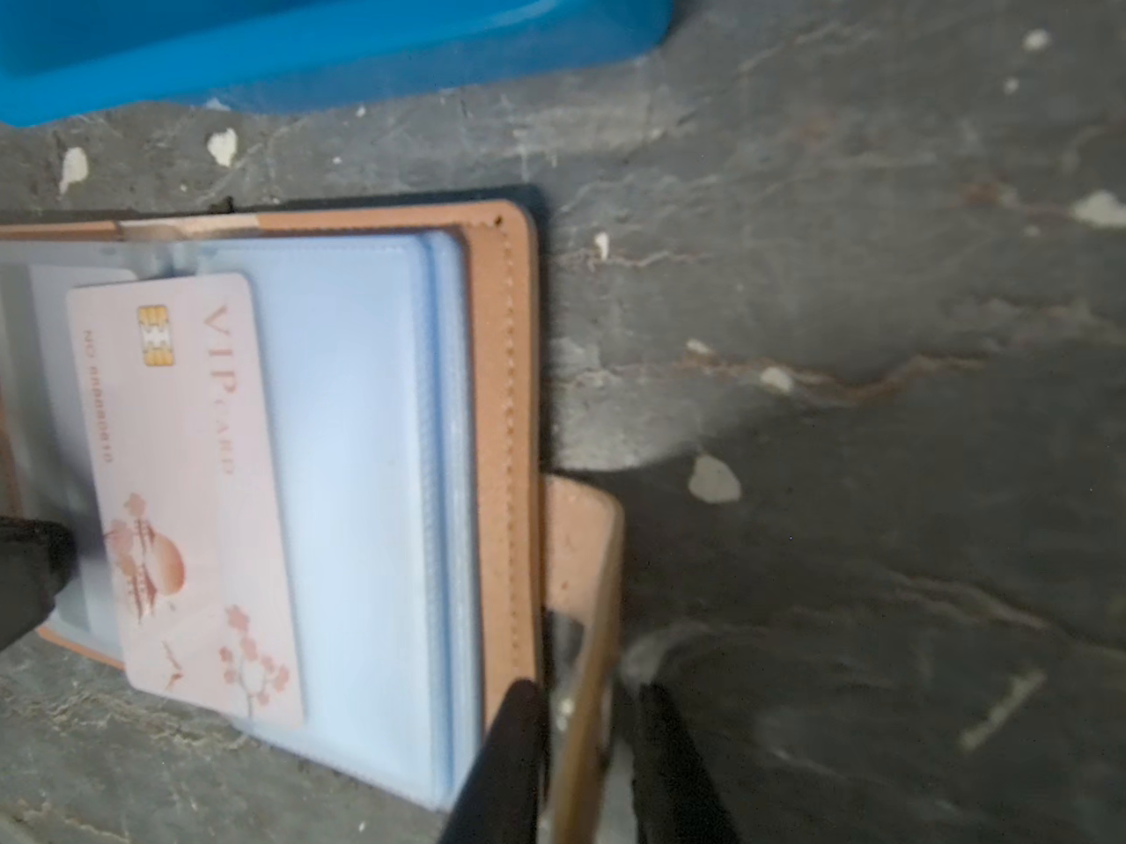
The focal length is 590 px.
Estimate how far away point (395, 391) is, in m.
0.096
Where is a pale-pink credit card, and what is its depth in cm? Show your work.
Location: (181, 484)
Endpoints: (157, 279), (210, 709)
Size in the image = sqrt((210 - 157)**2 + (709 - 279)**2) = 433 px
Real size ~ 8.5 cm
Distance = focal length * real size / size in the image = 590 * 8.5 / 433 = 11.6 cm
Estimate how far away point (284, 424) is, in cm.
10.6
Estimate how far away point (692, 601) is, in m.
0.093
